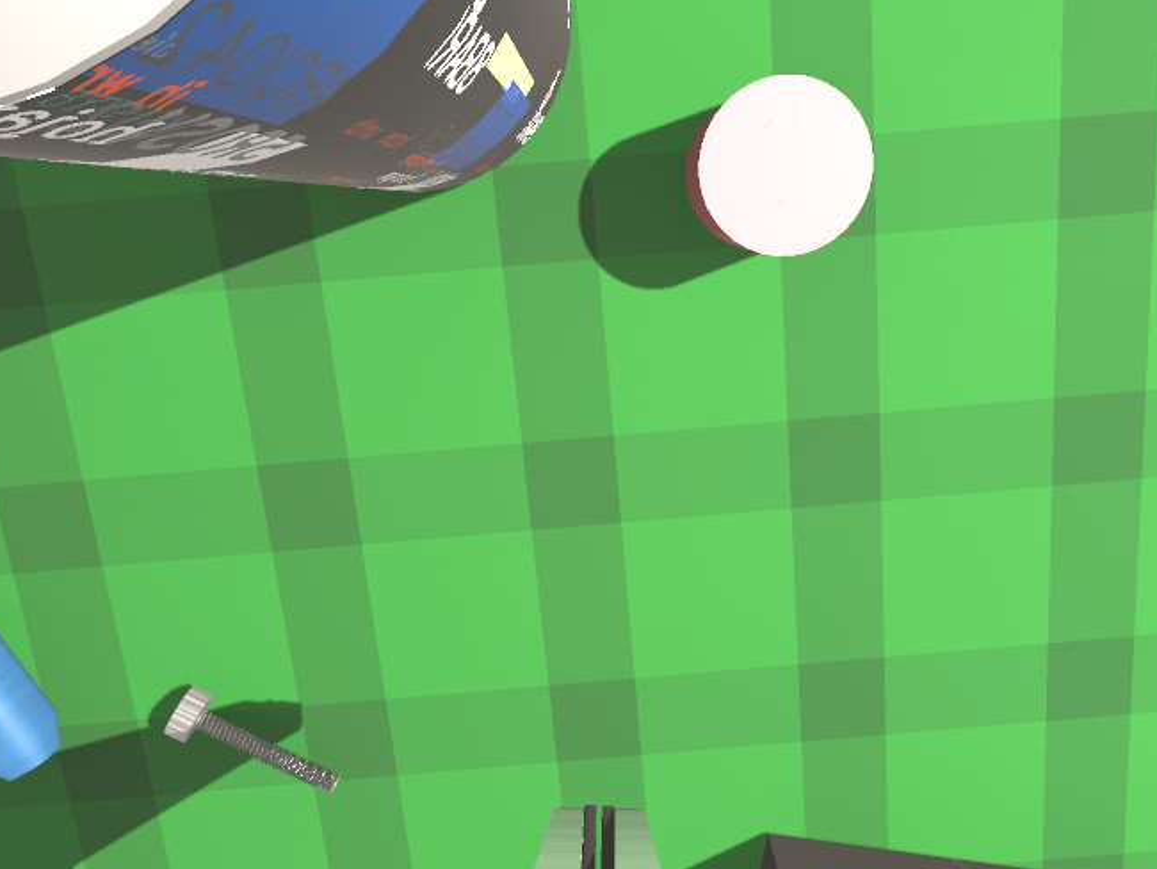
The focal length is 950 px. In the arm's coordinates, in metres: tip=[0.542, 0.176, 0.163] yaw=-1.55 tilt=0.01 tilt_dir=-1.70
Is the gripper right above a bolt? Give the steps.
Bolt: at (239, 738)
Spot straight below the gripper: (601, 576)
Gap right in the image ~ -0.069 m
Gap up in the image ~ -0.032 m
Image right, in the arm's axes = (cos(yaw), sin(yaw)) = (cos(-1.55), sin(-1.55)) = (0.021, -1.000)
Image up, in the arm's axes = (-sin(yaw), cos(yaw)) = (1.000, 0.021)
Move = gap right * image right + gap up * image up = -0.069 * (0.021, -1.000) + (-0.032) * (1.000, 0.021) = (-0.033, 0.068) m
Goal = tip + move = (0.542, 0.176) + (-0.033, 0.068) = (0.509, 0.244) m
Distance to move = sqrt((-0.033)**2 + 0.068**2) = 0.076 m
Lined up (within 0.02 m)? 0.076 >= 0.02, so no
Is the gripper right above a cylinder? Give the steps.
Cylinder: at (780, 166)
Spot straight below the gripper: (601, 576)
Gap right in the image ~ 0.025 m
Gap up in the image ~ 0.075 m
Image right, in the arm's axes = (cos(yaw), sin(yaw)) = (cos(-1.55), sin(-1.55)) = (0.021, -1.000)
Image up, in the arm's axes = (-sin(yaw), cos(yaw)) = (1.000, 0.021)
Move = gap right * image right + gap up * image up = 0.025 * (0.021, -1.000) + 0.075 * (1.000, 0.021) = (0.076, -0.023) m
Goal = tip + move = (0.542, 0.176) + (0.076, -0.023) = (0.618, 0.153) m
Distance to move = sqrt(0.076**2 + (-0.023)**2) = 0.079 m
Lined up (within 0.02 m)? 0.079 >= 0.02, so no
